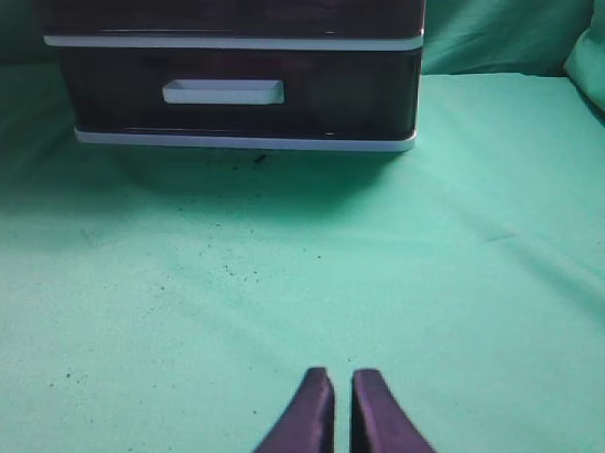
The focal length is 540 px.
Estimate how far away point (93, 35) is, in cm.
44.9
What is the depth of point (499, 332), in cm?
29.3
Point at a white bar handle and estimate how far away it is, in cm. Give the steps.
Position in the image: (222, 93)
Endpoints: (162, 92), (283, 92)
Size in pixels = 283 - 162 = 121 px
True size: about 9.8 cm
Depth = focal length * true size / size in pixels = 540 * 9.8 / 121 = 43.7 cm
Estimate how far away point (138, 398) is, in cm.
26.6
